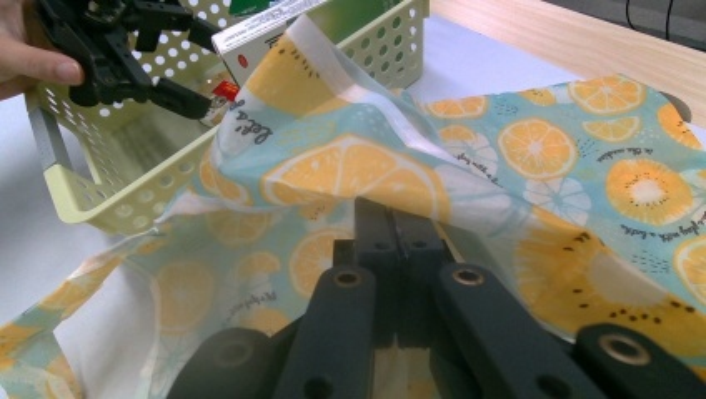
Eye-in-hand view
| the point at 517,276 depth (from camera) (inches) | 5.0 |
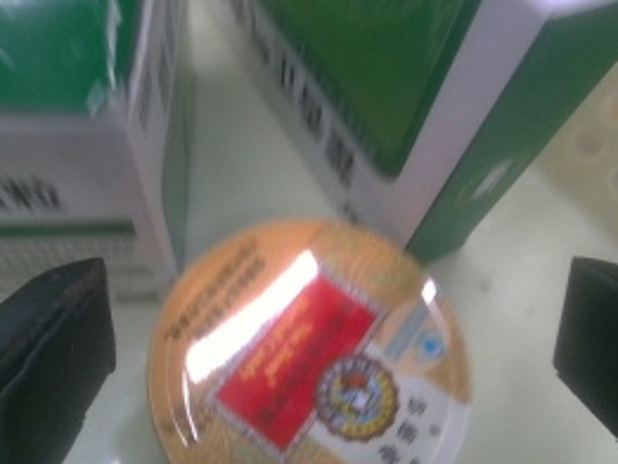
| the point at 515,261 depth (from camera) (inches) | 6.1 |
